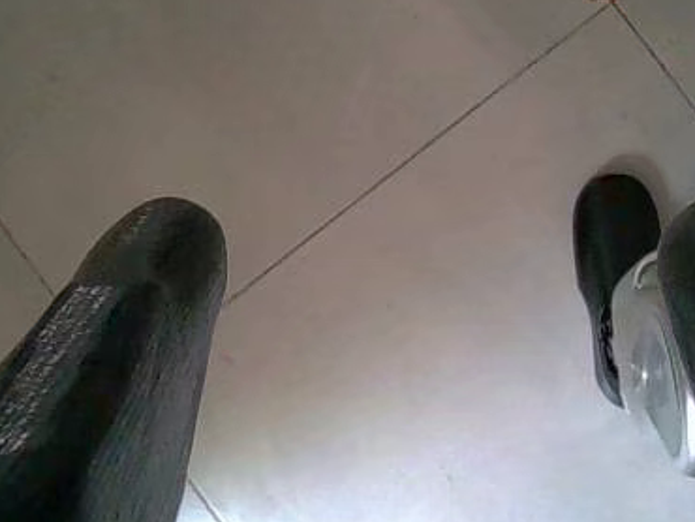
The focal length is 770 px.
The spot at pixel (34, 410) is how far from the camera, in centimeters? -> 6.3 centimeters
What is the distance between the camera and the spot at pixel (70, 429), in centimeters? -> 6.3 centimeters
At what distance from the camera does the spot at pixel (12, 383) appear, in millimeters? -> 66 millimeters
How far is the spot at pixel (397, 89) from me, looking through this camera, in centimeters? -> 63.0 centimeters
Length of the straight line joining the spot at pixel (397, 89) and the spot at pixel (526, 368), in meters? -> 0.257 meters
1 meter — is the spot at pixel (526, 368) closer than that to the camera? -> Yep
